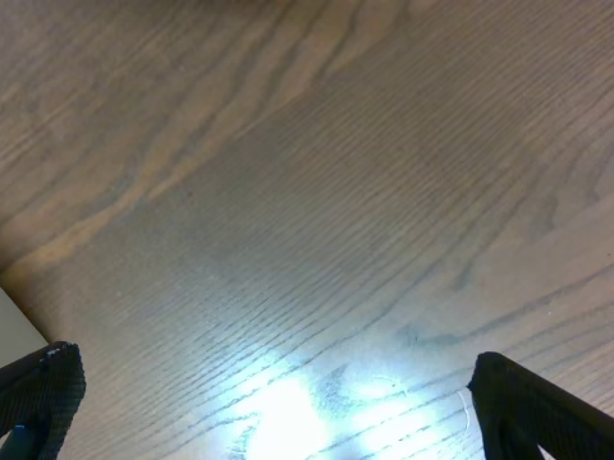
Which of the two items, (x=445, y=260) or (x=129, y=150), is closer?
(x=129, y=150)

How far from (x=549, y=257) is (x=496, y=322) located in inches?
2.37

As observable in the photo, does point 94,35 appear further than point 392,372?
No

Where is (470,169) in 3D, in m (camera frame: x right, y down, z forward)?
(0.114, -0.043, 0.301)

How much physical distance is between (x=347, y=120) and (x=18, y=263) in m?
0.259

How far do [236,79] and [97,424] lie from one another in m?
0.278

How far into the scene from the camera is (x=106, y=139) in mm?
280

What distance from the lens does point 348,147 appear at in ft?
0.960

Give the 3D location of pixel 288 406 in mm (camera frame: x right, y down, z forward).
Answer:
(-14, 134, 314)

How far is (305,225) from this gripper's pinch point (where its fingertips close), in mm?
206

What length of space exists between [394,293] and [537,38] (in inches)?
7.88

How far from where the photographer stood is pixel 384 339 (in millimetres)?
312

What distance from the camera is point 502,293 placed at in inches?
12.38

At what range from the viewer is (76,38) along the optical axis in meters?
0.270

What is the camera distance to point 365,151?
0.964 ft

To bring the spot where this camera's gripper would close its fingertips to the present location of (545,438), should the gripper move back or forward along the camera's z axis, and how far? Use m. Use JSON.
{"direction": "back", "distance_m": 0.018}

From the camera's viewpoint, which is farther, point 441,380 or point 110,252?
point 441,380

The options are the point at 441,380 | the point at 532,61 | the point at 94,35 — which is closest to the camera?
the point at 94,35

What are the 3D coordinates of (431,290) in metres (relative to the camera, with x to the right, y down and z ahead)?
(0.090, 0.044, 0.310)

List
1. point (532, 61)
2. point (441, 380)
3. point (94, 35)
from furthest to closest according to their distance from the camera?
1. point (441, 380)
2. point (532, 61)
3. point (94, 35)

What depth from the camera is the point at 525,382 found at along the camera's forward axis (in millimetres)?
82

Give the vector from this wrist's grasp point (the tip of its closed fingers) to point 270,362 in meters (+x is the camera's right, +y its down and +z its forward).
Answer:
(-0.020, 0.064, 0.214)

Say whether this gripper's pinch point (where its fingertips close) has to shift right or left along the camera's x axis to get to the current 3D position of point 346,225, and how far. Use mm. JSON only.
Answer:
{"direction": "right", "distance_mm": 35}

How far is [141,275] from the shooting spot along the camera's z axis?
0.293 m

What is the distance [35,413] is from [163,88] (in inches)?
9.74

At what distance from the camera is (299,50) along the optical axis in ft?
0.925

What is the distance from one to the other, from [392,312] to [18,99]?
12.05 inches
